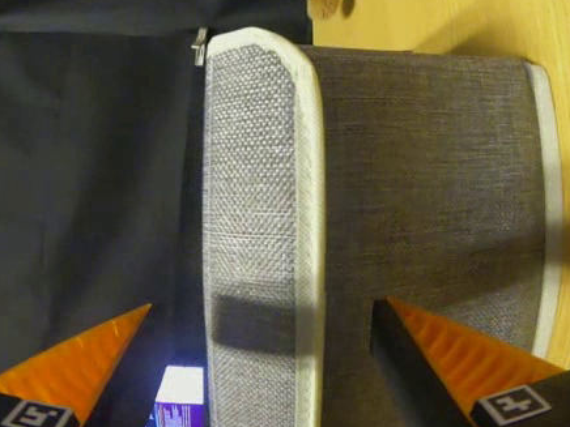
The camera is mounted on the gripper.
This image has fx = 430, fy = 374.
Of the spot at pixel 62,48 and the spot at pixel 500,169, which lies nearer to the camera?
=> spot at pixel 500,169
Estimate the camera's range to the grey woven fabric storage box near 416,222. In inches, please. Number only.
=> 7.1
Out of the spot at pixel 131,278 and the spot at pixel 263,16, which is closer in?
=> spot at pixel 263,16
Between the spot at pixel 141,295 and the spot at pixel 375,205, which is further from where the shot was taken?
=> spot at pixel 141,295
quick q: the spot at pixel 130,21 under 30 inches from the cam? Reply YES or NO.
=> NO
Distance of the spot at pixel 130,21 relative to the grey woven fabric storage box near 416,222 in inches? Number only.
=> 43.3
